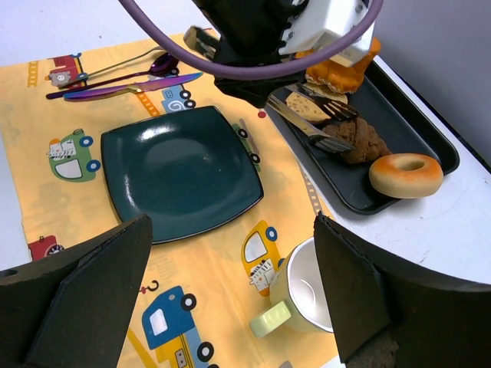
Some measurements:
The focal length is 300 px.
Operator: Estimate the offset from the camera to the croissant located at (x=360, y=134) in cm, expressed along x right, y up, z backward.
Robot: (16.5, 7.8, -43.0)
